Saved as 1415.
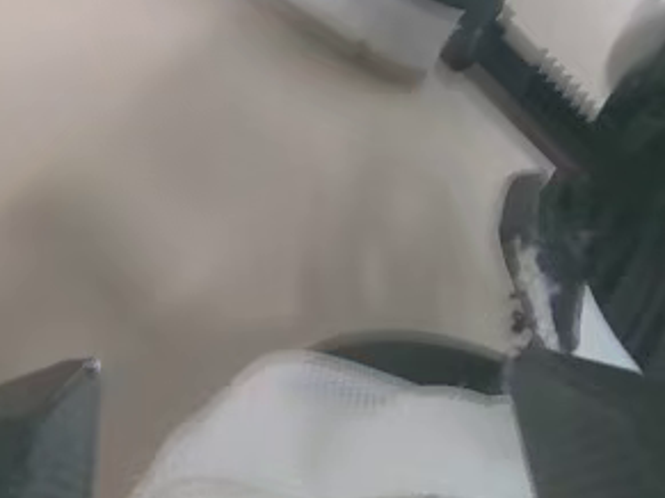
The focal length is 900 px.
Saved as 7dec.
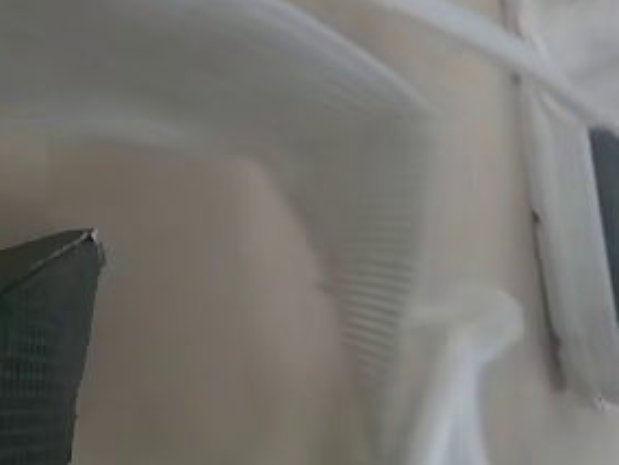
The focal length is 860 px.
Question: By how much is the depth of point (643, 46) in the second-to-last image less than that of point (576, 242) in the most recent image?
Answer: 10.5 centimeters

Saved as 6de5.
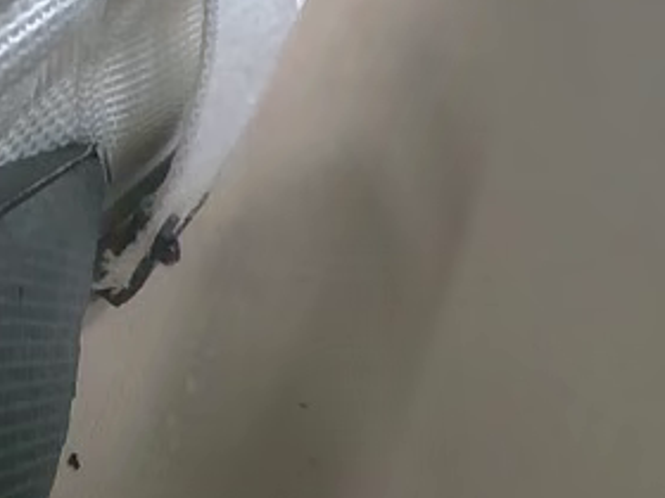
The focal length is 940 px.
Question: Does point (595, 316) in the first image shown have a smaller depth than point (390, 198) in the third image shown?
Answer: no

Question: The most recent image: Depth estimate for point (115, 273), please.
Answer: 11.2 centimeters

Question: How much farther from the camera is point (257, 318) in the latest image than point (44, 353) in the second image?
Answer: 3.7 centimeters

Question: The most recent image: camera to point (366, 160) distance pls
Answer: 13.8 centimeters

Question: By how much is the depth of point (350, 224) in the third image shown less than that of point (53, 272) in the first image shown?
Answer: 3.9 centimeters

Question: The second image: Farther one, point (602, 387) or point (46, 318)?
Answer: point (602, 387)

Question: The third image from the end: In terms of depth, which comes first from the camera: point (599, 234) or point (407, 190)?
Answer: point (599, 234)

